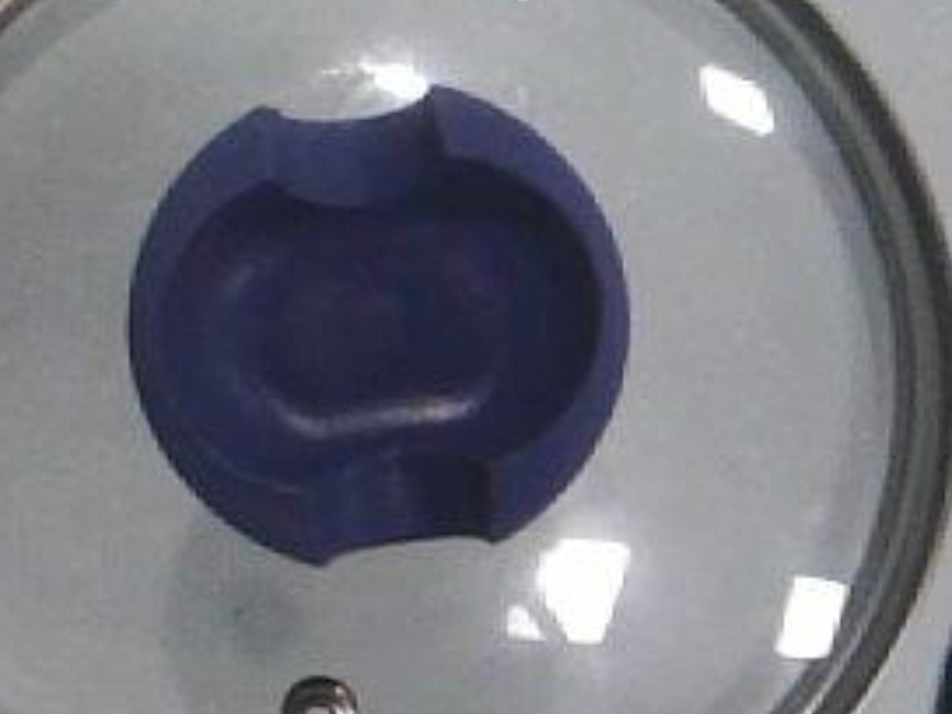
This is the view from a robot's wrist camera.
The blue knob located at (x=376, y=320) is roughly 2.4 inches across.
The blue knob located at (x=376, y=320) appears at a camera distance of 8.4 inches.
